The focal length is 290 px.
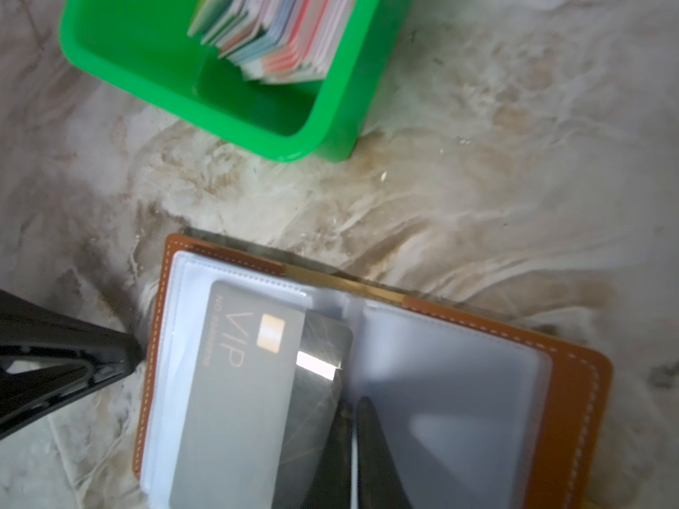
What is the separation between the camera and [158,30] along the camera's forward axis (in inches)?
4.20

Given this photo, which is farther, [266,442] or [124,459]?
[124,459]

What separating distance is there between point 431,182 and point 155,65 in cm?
10.8

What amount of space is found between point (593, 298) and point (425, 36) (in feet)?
0.306

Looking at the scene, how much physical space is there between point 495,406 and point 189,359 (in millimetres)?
105

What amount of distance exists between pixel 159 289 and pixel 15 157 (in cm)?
13.1

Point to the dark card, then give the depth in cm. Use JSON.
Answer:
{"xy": [257, 383], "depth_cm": 9.9}

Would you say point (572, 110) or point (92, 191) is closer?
point (572, 110)

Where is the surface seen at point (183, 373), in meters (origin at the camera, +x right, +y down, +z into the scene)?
(-0.058, 0.042, 0.111)

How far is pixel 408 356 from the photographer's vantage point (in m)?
0.089

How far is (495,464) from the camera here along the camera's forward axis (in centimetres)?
8.1

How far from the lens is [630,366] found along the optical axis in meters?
0.075

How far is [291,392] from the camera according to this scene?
0.095m

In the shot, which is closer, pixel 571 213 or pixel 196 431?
pixel 571 213

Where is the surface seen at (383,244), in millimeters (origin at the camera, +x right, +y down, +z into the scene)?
(16, -3, 99)

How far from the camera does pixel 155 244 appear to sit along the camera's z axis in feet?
0.441

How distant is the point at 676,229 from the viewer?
72mm

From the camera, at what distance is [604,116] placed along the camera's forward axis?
0.253ft
